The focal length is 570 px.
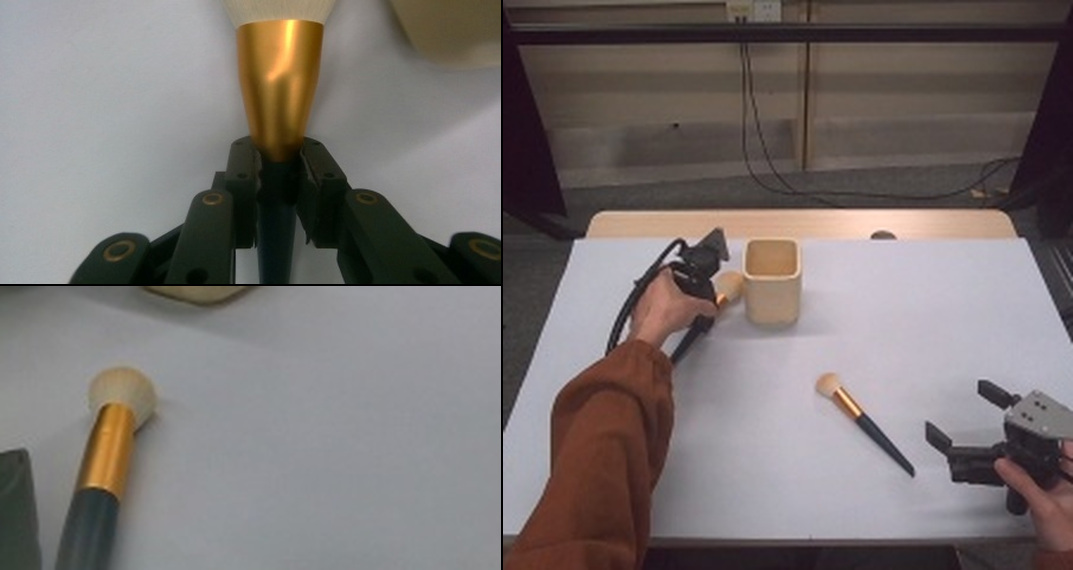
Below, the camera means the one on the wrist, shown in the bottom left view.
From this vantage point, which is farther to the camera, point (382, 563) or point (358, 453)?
point (358, 453)

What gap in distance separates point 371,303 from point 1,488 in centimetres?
30.8

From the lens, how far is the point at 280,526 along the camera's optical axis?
0.202 meters

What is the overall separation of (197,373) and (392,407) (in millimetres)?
99

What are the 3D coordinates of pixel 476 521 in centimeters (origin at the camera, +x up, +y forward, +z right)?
(-3.4, 20.1, 8.1)

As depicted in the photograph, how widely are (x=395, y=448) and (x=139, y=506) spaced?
0.106 meters

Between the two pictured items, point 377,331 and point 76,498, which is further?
point 377,331

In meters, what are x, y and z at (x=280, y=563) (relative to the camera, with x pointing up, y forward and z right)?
(-0.045, 0.189, 0.010)

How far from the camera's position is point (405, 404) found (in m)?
0.261

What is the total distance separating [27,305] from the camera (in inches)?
14.46

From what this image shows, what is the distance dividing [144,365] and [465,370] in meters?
0.164

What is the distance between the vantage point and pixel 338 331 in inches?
12.66

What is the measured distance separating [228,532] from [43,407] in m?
0.122

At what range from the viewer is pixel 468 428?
245 millimetres

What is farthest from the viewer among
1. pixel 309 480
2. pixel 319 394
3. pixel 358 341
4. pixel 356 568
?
pixel 358 341

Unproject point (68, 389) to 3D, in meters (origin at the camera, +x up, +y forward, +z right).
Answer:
(0.019, 0.283, -0.090)

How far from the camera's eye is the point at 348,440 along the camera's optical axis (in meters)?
0.240

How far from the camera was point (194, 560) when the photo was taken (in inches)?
7.50

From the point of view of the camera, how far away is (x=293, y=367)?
0.291 metres

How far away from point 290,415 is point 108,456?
87 mm

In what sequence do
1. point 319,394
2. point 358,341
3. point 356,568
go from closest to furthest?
point 356,568
point 319,394
point 358,341

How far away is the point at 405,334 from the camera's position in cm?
31.7

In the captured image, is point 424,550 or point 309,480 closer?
point 424,550
